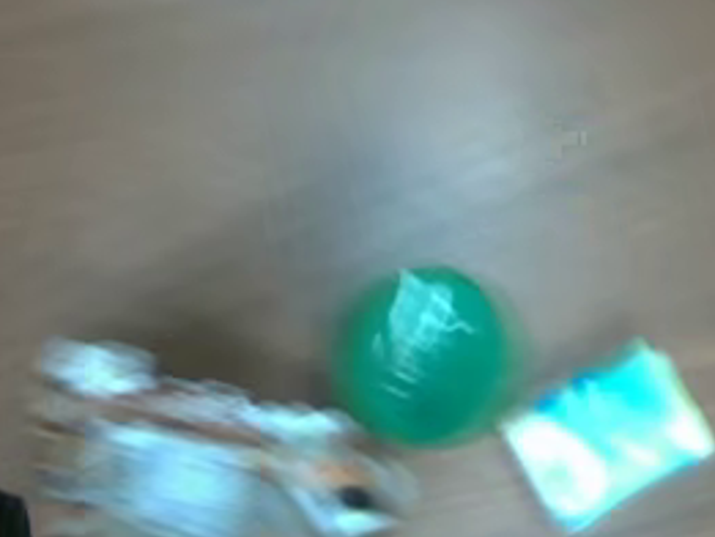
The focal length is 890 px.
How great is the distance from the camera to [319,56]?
1.342 ft

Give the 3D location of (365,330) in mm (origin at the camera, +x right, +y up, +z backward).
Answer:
(4, -22, -321)

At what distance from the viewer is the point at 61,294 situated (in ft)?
1.323

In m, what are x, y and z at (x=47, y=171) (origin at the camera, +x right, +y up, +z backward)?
(-0.136, 0.043, -0.405)

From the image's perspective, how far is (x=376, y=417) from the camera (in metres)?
0.321

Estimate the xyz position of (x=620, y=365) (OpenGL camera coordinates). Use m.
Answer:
(0.115, -0.042, -0.383)

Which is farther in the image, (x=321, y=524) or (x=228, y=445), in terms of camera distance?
(x=321, y=524)

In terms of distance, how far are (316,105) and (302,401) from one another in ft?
0.439

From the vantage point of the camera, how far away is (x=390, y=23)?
41.0 cm

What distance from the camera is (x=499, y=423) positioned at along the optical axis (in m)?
0.405

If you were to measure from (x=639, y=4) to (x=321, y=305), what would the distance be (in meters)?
0.209

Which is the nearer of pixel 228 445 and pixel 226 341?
pixel 228 445

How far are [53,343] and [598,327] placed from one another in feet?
0.799

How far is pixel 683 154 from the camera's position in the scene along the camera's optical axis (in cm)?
41.1

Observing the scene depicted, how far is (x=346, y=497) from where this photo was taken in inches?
15.48

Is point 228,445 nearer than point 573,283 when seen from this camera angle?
Yes

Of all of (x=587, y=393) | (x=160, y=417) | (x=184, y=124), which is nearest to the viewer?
(x=160, y=417)

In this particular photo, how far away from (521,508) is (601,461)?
49 mm

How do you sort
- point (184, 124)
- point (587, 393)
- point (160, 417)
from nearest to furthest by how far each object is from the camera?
point (160, 417), point (587, 393), point (184, 124)

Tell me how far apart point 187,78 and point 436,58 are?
0.375 ft

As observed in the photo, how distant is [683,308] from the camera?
0.409m

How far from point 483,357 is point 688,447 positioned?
0.120 m

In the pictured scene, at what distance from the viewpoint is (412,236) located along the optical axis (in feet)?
1.336
